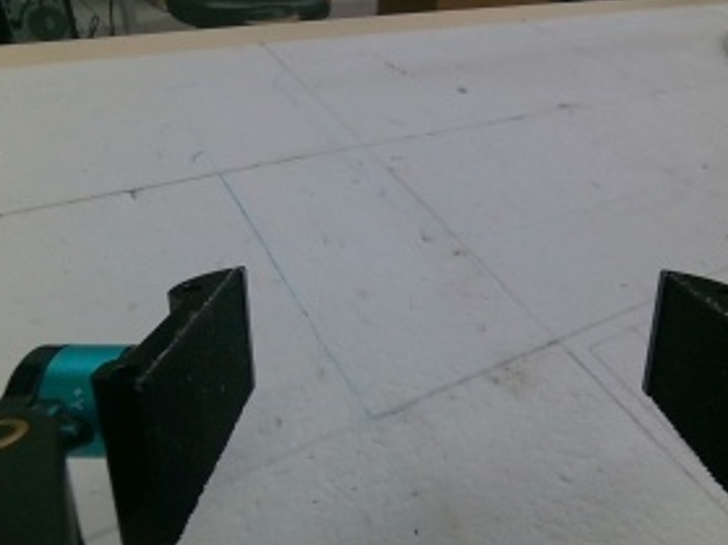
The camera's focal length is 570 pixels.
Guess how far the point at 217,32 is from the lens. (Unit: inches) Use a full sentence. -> From where the picture was taken, the point at 217,32 is about 13.4 inches away.
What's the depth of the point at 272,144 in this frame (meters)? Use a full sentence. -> The distance from the camera to the point at 272,144 is 0.245 meters.
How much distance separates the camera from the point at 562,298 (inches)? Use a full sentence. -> From the viewpoint of this photo, the point at 562,298 is 7.2 inches away.
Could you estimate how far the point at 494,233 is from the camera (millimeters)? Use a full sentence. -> The z-distance from the camera to the point at 494,233 is 207 millimeters.
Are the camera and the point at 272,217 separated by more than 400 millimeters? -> no
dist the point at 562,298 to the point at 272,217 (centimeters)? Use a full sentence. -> Taking depth into account, the point at 562,298 and the point at 272,217 are 10.4 centimeters apart.
